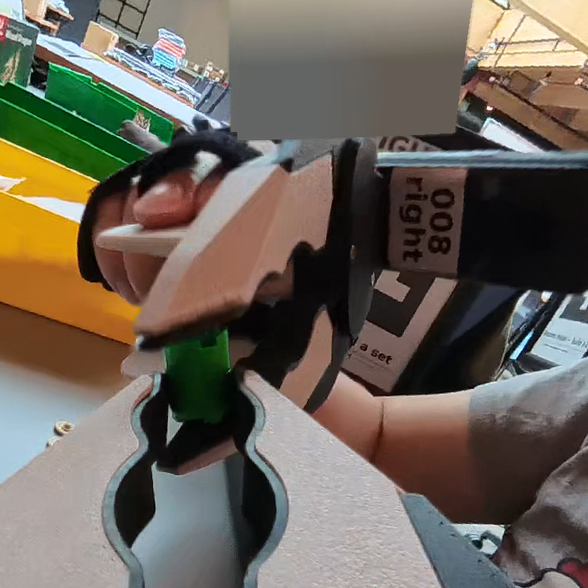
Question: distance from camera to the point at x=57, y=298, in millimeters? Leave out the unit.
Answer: 570

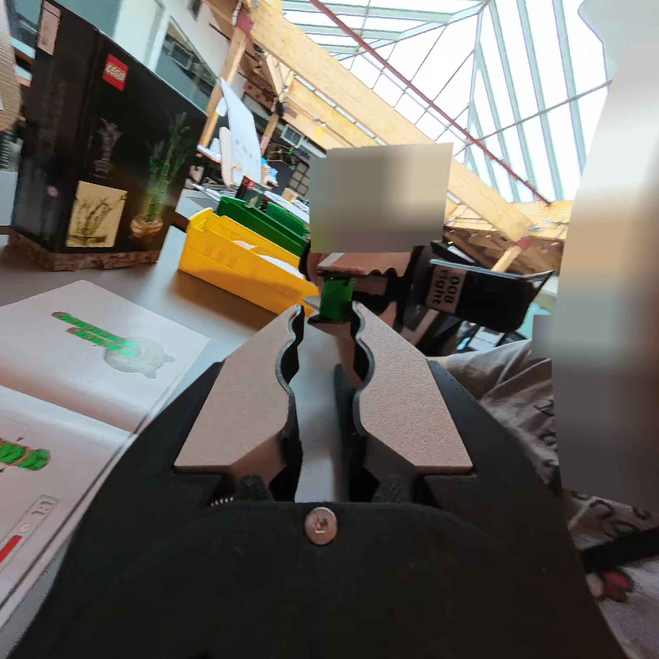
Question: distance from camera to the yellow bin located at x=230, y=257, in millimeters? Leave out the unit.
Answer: 547

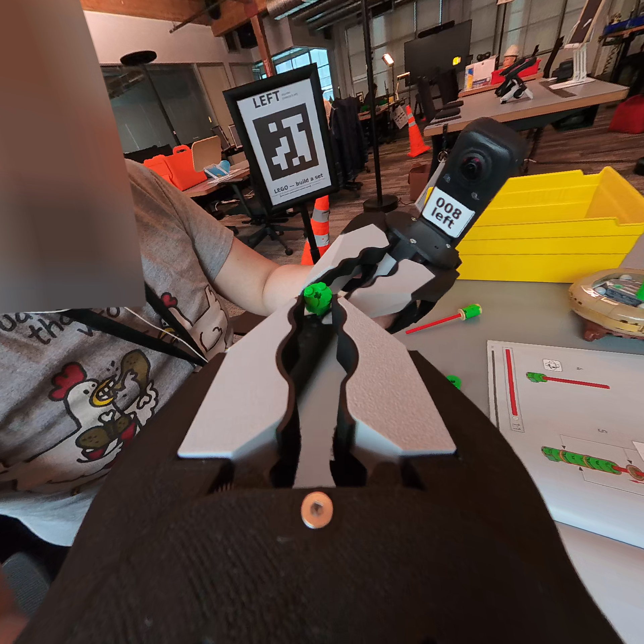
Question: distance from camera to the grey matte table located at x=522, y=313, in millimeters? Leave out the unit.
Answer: 376

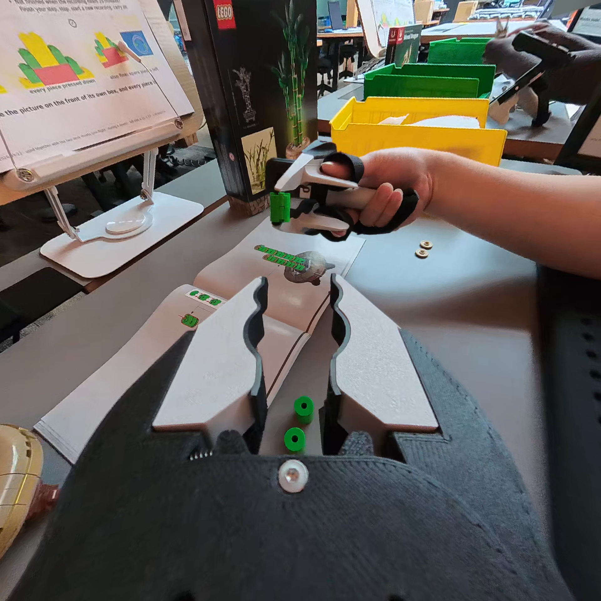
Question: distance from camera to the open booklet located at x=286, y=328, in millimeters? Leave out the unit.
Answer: 274

